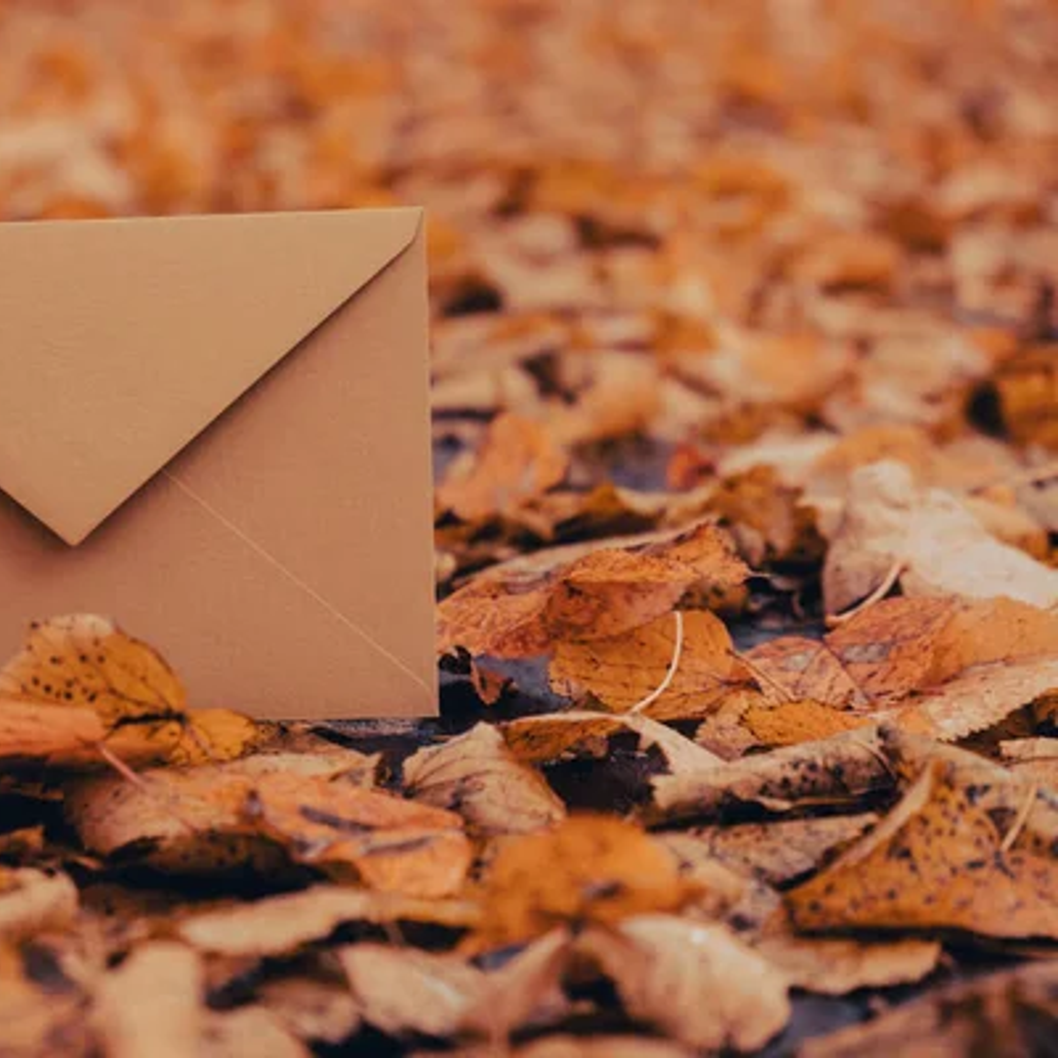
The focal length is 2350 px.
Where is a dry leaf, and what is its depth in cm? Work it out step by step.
Pixel: (310, 919)
Edges: (178, 932), (474, 905)
Apparent size = √((474 − 178)² + (932 − 905)²) = 297 px
Physical size ≈ 5.7 cm
Depth = focal length × physical size / apparent size = 2350 × 5.7 / 297 = 45.1 cm
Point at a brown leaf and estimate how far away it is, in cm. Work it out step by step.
Pixel: (588, 593)
Edges: (437, 628), (736, 556)
Apparent size = √((736 − 437)² + (628 − 556)²) = 308 px
Physical size ≈ 7.5 cm
Depth = focal length × physical size / apparent size = 2350 × 7.5 / 308 = 57.2 cm
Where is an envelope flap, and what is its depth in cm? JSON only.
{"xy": [70, 331], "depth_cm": 54.2}
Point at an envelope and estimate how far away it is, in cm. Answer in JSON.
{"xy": [91, 453], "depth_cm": 53.9}
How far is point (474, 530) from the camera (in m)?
0.699
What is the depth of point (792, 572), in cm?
67.7
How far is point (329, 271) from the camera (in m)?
0.542
